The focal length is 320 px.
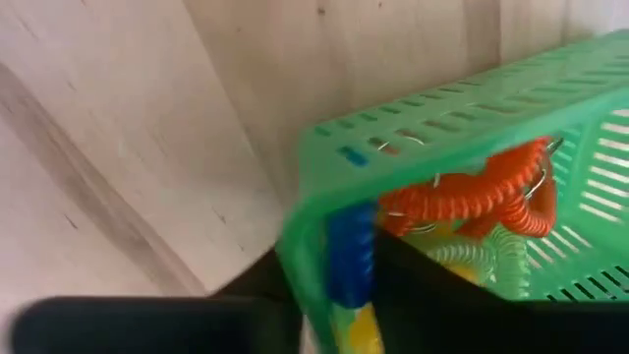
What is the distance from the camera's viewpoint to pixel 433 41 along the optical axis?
0.342 ft

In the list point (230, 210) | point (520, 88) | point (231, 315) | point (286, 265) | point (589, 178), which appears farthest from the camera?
point (589, 178)

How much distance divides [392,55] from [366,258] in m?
0.07

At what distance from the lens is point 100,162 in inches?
3.73

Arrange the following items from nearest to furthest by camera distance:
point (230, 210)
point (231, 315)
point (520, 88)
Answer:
point (231, 315) → point (520, 88) → point (230, 210)

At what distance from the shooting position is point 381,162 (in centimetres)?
7.1

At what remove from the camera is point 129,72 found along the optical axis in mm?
86

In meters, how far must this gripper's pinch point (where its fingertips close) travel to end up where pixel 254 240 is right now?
0.04

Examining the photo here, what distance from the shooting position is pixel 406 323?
7.0 centimetres

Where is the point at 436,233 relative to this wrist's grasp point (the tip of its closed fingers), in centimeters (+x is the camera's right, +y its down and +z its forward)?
(3.6, 0.1, 0.8)

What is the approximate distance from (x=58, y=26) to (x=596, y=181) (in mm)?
196

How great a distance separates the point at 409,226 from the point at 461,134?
0.04 m

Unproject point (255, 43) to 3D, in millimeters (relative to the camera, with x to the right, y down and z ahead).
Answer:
(-16, -39, 91)

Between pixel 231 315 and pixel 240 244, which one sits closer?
pixel 231 315

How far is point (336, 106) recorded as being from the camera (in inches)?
4.16

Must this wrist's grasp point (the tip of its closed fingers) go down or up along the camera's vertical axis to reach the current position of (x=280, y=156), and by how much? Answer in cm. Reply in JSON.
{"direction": "up", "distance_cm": 2.6}

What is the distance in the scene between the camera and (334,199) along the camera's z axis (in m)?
0.07

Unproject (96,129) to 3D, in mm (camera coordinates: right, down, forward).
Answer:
(-61, -14, 90)

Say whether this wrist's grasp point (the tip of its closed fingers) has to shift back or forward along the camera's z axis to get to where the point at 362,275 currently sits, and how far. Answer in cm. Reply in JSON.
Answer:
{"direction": "back", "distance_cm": 3.0}

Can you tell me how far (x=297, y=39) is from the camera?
93mm

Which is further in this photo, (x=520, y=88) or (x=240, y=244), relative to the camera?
(x=240, y=244)

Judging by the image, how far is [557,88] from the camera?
3.28 inches

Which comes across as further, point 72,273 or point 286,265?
point 72,273

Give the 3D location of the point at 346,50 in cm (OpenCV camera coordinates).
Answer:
(1.1, -4.0, 9.8)

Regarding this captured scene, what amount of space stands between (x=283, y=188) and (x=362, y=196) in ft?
0.17

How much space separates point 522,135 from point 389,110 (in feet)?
0.13

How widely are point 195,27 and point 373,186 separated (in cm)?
6.4
